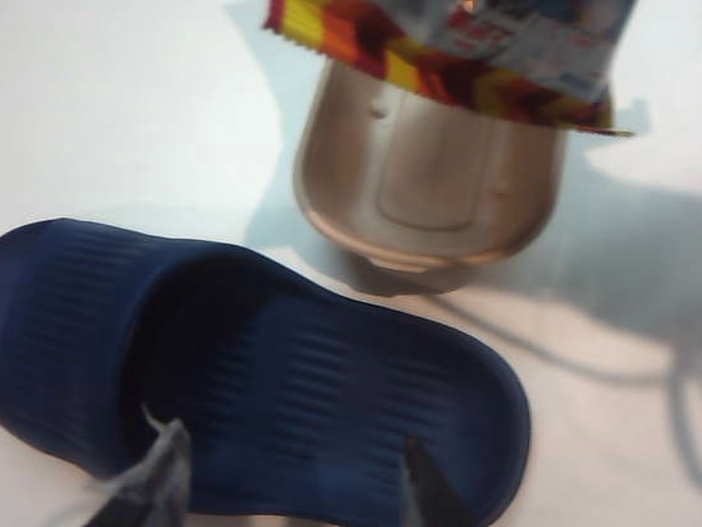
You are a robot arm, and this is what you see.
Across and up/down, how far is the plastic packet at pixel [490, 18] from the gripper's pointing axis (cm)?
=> right by 4.5 and up by 5.4
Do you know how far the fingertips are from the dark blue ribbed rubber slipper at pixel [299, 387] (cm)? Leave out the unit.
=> 16.0
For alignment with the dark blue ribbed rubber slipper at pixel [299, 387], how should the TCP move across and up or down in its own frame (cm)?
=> left by 1.3 and down by 10.5
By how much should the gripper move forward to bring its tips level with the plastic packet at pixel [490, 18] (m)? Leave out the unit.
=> 0.091
